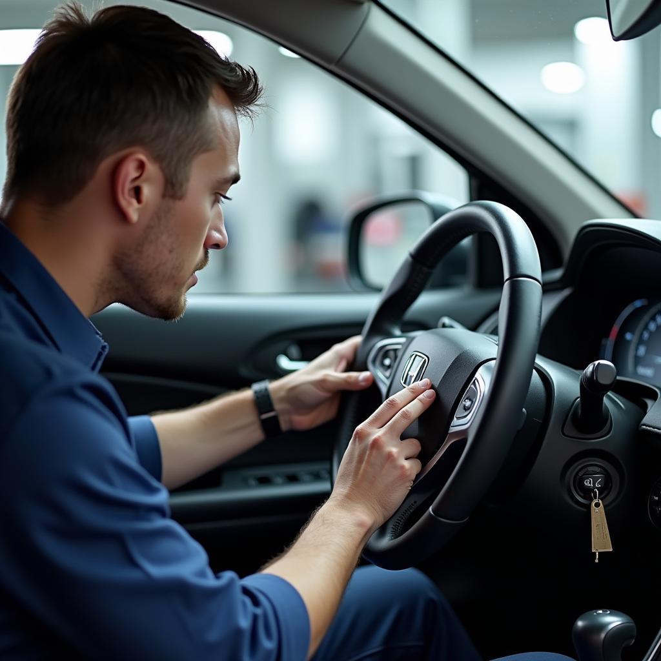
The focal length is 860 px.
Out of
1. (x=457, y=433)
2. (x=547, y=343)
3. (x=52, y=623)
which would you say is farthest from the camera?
(x=547, y=343)

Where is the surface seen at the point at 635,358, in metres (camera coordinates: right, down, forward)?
(0.52, 0.05, 1.46)

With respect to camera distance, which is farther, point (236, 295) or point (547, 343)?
point (236, 295)

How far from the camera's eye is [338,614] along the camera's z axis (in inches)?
48.9

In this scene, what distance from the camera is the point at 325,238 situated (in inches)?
240

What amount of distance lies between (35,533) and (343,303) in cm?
134

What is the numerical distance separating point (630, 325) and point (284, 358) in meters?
0.79

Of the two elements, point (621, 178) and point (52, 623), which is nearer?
point (52, 623)

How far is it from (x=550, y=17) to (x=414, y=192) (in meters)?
0.62

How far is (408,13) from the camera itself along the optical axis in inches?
68.6

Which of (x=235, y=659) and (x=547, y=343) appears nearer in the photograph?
(x=235, y=659)

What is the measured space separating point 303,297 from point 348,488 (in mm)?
1015

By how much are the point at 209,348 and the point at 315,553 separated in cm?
103

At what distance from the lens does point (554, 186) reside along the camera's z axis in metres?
1.61

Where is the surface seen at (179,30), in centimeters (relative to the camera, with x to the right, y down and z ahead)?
(-18, -35, 102)

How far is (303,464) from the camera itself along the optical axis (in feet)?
6.23

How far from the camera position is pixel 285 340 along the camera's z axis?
1952 millimetres

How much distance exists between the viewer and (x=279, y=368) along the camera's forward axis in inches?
76.1

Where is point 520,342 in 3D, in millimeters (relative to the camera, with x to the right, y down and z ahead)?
(214, 13, 972)

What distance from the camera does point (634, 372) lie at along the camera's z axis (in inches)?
57.4

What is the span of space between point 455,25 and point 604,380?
2.36 meters

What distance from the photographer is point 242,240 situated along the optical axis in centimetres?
553

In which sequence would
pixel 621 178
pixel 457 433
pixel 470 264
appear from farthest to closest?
pixel 621 178 > pixel 470 264 > pixel 457 433
